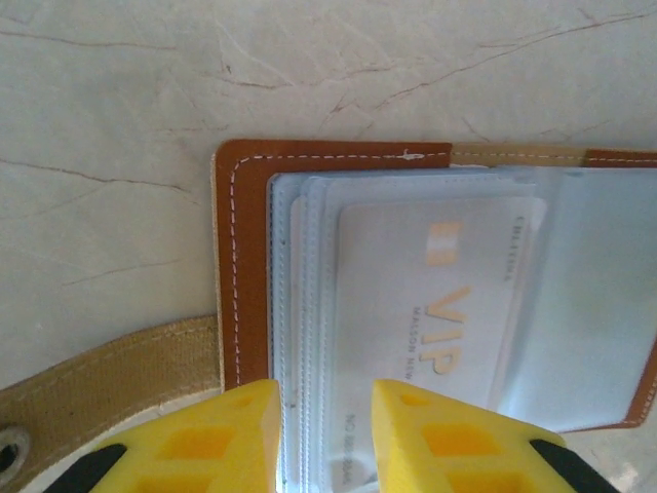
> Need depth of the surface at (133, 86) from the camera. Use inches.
3.0
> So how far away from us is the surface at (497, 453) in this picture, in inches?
2.4
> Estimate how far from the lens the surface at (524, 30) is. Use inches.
3.9
